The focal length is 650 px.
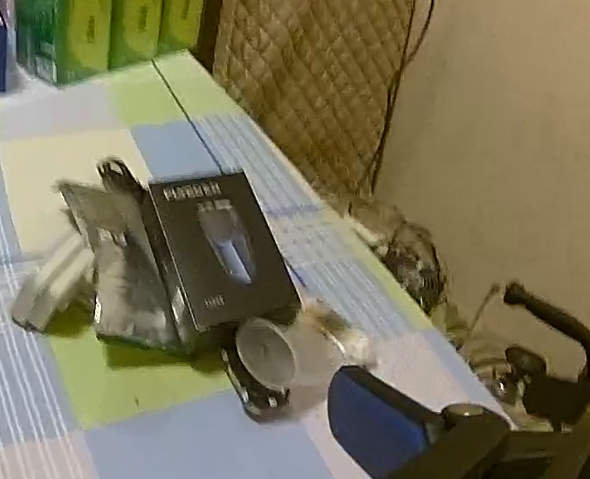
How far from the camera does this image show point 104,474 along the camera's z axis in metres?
0.38

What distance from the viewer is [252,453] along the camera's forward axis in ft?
1.40

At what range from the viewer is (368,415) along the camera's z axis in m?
0.12

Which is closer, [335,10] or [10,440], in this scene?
[10,440]

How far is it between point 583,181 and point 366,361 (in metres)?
0.61

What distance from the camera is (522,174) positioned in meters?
1.04

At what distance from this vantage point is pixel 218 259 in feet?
1.51

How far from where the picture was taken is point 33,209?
0.55 m

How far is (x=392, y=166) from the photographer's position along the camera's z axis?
1.29m

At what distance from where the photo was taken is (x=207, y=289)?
0.44 metres

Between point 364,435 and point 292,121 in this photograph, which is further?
point 292,121

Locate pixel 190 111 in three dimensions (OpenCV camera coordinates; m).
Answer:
(-0.122, -0.153, 0.757)

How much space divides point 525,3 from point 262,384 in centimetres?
79.9

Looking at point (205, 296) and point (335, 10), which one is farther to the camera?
point (335, 10)

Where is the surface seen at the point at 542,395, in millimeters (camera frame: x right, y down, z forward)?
(111, 66, 263)

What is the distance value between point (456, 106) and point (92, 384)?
0.88 metres

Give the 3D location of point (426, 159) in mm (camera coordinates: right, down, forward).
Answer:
(252, -146, 1208)

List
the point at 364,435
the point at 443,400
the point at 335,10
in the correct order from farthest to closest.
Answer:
1. the point at 335,10
2. the point at 443,400
3. the point at 364,435

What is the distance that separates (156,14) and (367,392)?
0.76 meters

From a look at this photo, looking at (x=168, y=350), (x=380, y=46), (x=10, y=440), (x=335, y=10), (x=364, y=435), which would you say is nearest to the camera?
(x=364, y=435)

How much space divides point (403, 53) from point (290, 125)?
0.892ft

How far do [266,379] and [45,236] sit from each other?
237 millimetres

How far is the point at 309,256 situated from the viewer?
60.6 cm
